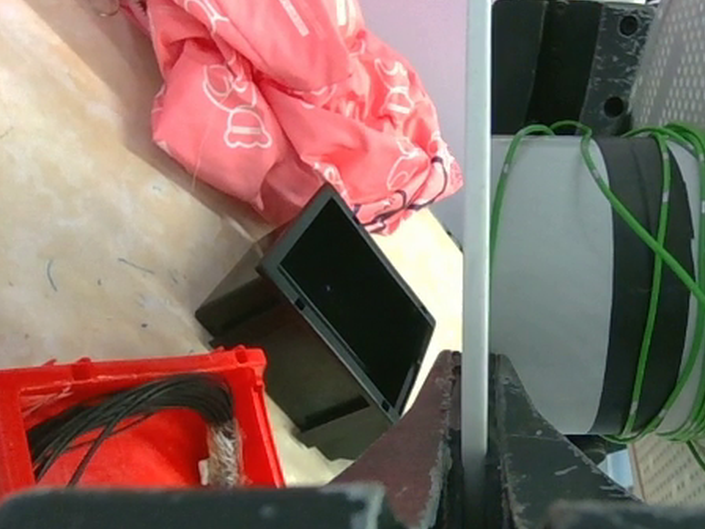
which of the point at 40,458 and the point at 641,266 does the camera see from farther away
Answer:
point at 40,458
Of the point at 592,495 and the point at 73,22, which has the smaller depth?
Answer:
point at 592,495
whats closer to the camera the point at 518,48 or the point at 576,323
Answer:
point at 576,323
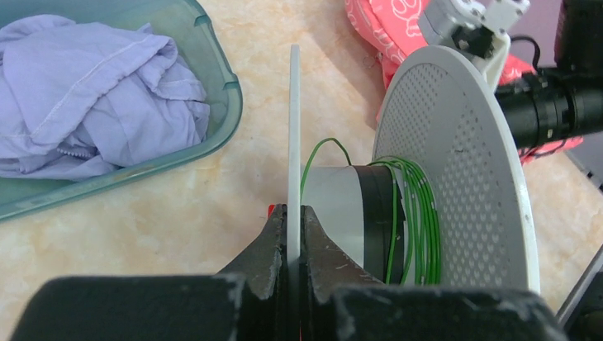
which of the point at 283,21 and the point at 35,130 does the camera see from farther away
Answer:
point at 283,21
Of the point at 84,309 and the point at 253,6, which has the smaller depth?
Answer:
point at 84,309
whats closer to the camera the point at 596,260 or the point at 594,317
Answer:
point at 594,317
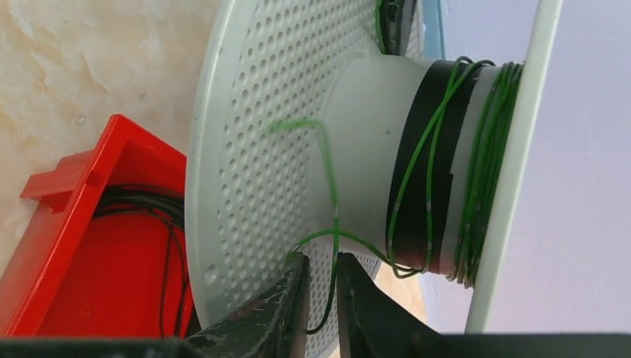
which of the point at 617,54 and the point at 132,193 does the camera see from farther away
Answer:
point at 617,54
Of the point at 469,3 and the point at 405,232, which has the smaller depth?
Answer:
point at 405,232
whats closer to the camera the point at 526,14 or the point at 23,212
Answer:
point at 23,212
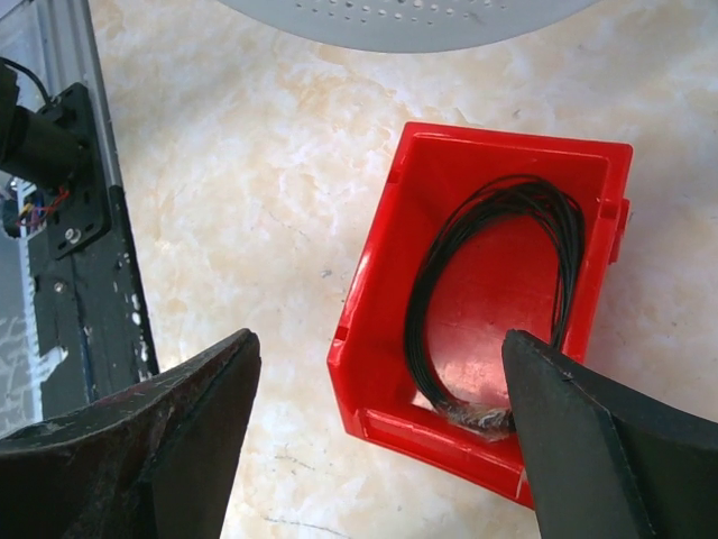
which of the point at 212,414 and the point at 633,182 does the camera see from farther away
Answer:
point at 633,182
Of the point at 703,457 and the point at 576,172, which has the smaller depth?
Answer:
point at 703,457
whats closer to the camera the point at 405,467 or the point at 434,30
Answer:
point at 434,30
